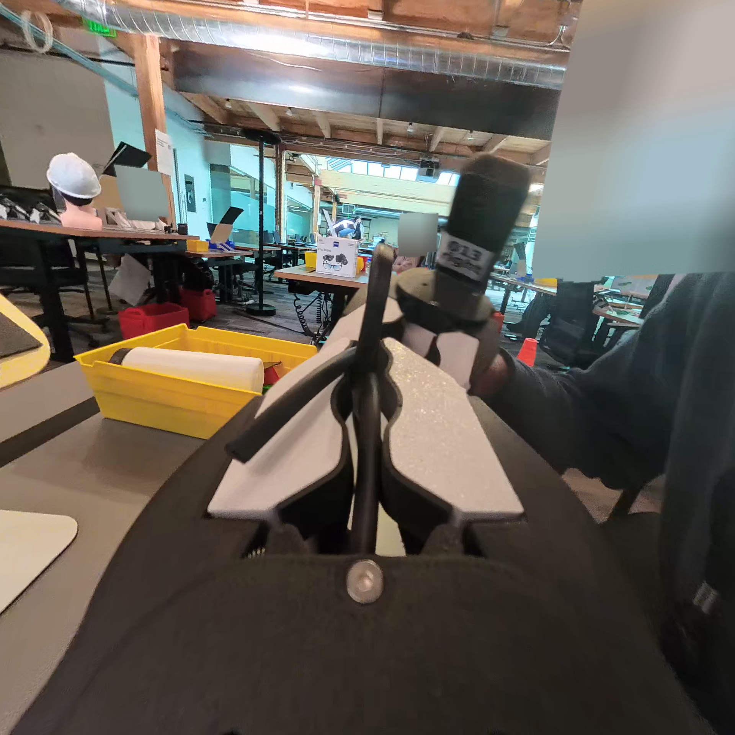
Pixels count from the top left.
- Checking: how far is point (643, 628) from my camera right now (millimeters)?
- 47 millimeters
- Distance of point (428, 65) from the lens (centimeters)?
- 301.9 centimeters
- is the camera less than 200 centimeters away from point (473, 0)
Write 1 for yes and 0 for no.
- 0
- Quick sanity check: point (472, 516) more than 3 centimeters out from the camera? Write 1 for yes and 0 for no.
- 1
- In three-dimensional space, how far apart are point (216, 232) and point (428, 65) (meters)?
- 2.718 meters
